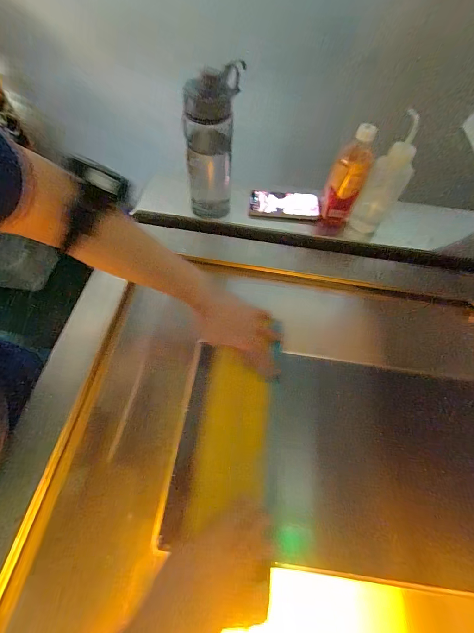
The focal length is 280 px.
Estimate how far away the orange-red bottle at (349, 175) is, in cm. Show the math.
Edges: (370, 123), (326, 226)
Actual size parallel to the image plane ≈ 23.0 cm
Size in the image = √((370 - 326)² + (226 - 123)²) = 112 px
Depth = focal length · actual size / size in the image = 280 · 23.0 / 112 = 57.5 cm
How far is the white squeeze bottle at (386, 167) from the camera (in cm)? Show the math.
Edges: (418, 114), (358, 234)
Actual size parallel to the image plane ≈ 26.3 cm
Size in the image = √((418 - 358)² + (234 - 114)²) = 134 px
Depth = focal length · actual size / size in the image = 280 · 26.3 / 134 = 55.0 cm
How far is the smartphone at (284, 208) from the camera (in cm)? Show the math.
Edges: (249, 203), (320, 208)
Actual size parallel to the image plane ≈ 16.6 cm
Size in the image = √((320 - 249)² + (208 - 203)²) = 71 px
Depth = focal length · actual size / size in the image = 280 · 16.6 / 71 = 65.5 cm
